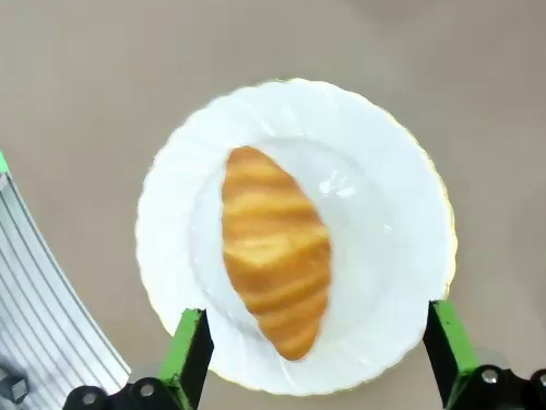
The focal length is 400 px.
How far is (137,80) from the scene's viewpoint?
0.285m

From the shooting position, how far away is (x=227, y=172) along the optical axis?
0.823 ft

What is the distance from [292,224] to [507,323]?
0.185 metres

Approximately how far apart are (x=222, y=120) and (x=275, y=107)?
0.124 ft

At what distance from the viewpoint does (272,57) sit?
0.266 m

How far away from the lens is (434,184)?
0.242 m

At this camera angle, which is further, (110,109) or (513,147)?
(110,109)

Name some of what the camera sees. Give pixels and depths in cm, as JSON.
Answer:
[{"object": "plate", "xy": [384, 253], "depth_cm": 25.7}, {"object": "bread", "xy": [273, 250], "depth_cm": 22.9}]

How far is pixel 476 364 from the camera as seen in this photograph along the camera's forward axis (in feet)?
0.301

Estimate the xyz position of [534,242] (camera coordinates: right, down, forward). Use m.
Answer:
(0.193, 0.028, 0.246)

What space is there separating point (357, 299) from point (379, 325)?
2.5cm

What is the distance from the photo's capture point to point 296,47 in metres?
0.262

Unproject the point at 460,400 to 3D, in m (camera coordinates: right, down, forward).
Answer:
(0.045, 0.047, 0.079)

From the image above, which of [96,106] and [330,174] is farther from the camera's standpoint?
[96,106]

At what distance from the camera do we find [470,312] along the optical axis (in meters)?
0.259

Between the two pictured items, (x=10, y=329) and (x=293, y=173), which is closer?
(x=293, y=173)

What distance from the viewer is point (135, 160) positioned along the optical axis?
0.953 ft

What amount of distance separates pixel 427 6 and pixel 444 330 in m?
0.235
